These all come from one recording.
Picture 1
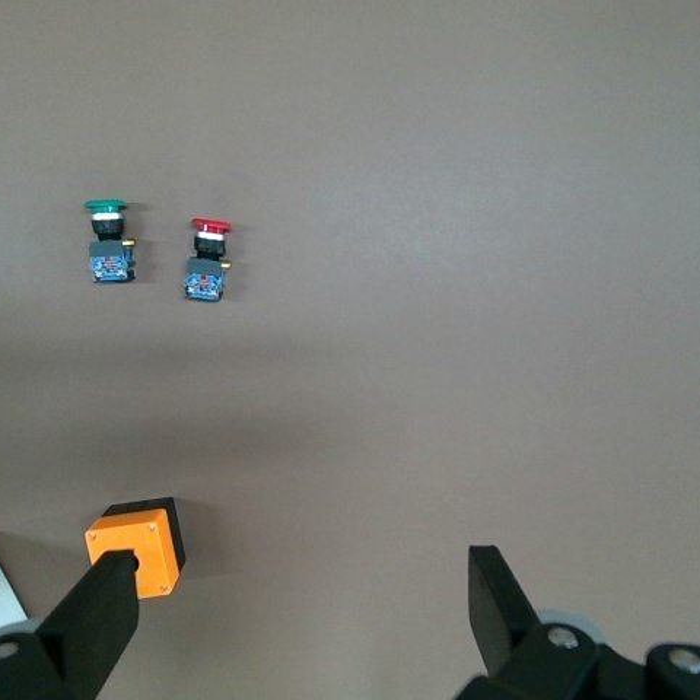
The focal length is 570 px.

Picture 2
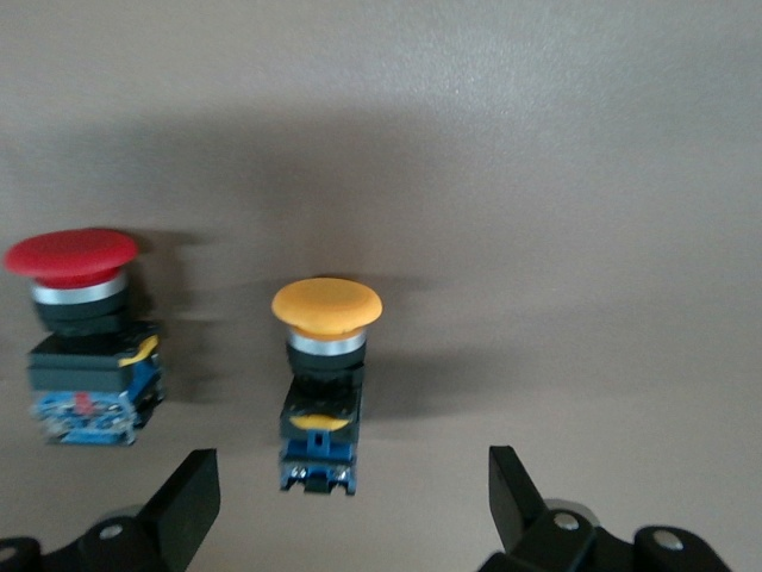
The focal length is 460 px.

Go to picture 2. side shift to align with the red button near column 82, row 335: left by 9.7 centimeters
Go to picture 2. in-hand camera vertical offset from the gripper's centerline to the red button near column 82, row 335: up by 4.2 centimeters
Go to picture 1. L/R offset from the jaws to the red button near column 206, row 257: left by 11.7 centimeters
